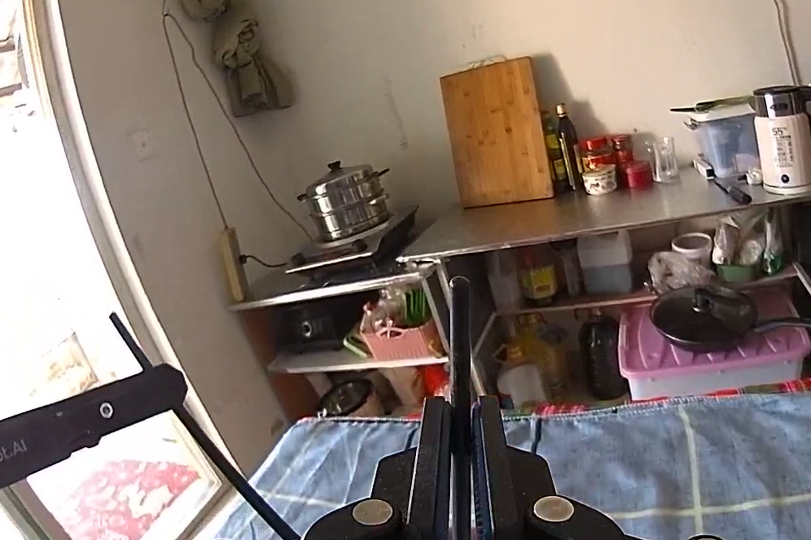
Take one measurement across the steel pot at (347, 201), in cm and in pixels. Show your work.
Actual size: about 23.8 cm
Edges: (309, 213), (379, 183)
Apparent size = sqrt((379 - 309)^2 + (213 - 183)^2) = 76 px
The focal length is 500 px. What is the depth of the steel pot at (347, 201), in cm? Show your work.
Distance = focal length * actual size / apparent size = 500 * 23.8 / 76 = 156.6 cm
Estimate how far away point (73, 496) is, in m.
1.82
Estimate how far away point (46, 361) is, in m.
2.95
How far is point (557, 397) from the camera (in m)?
1.67
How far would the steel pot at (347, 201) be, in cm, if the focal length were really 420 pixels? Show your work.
Distance = focal length * actual size / apparent size = 420 * 23.8 / 76 = 131.5 cm
